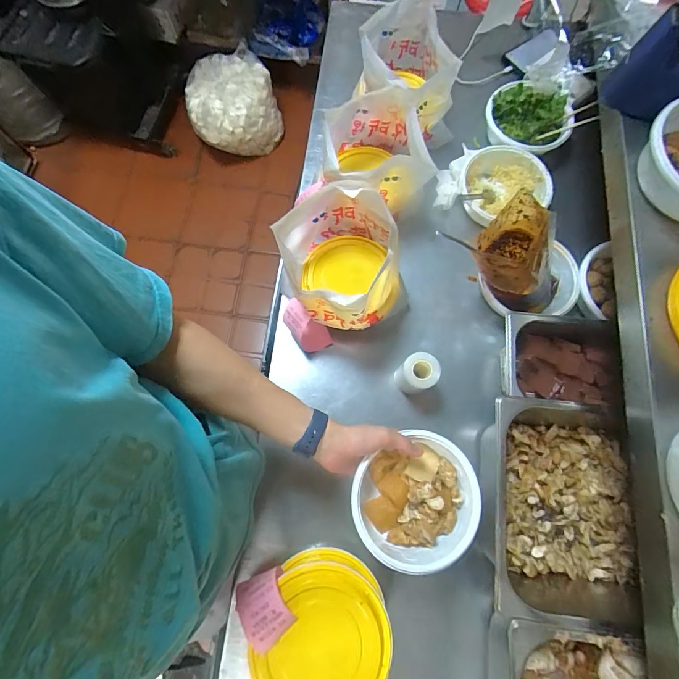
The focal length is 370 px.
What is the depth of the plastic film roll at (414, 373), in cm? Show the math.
Endpoints: (394, 373), (441, 373)
Actual size ≈ 7.7 cm
Apparent size = 441 - 394 = 47 px
Depth = focal length × actual size / apparent size = 370 × 7.7 / 47 = 60.6 cm
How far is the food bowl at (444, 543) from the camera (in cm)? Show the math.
Endpoints: (415, 429), (415, 575)
Actual size ≈ 19.6 cm
Apparent size = 575 - 429 = 146 px
Depth = focal length × actual size / apparent size = 370 × 19.6 / 146 = 49.7 cm
